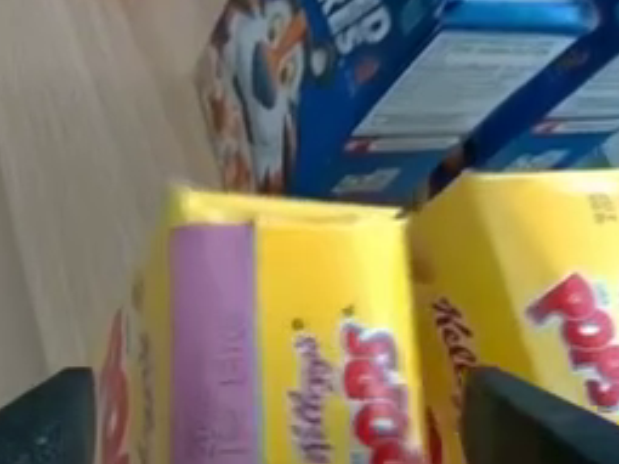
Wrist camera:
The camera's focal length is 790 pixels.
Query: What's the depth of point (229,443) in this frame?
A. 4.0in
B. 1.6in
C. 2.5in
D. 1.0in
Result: A.
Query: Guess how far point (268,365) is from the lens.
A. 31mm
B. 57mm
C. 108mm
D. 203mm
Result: C.
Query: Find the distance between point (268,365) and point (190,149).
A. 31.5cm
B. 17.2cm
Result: B.
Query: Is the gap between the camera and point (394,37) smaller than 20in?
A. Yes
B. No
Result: A.
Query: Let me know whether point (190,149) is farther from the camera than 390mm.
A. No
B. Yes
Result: A.
